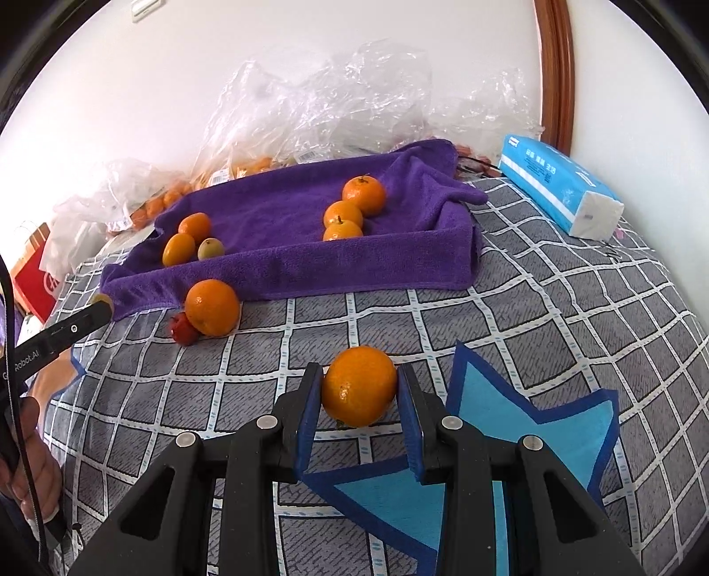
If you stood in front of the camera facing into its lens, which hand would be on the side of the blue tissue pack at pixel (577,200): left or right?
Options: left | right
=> left
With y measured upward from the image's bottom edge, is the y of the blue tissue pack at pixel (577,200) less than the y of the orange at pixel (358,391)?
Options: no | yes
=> no
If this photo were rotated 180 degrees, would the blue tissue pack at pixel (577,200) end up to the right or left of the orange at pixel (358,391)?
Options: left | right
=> left
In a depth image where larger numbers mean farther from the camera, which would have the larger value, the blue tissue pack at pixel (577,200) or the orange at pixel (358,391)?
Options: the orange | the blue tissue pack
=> the blue tissue pack
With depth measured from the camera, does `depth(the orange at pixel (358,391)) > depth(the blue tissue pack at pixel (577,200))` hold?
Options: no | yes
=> no
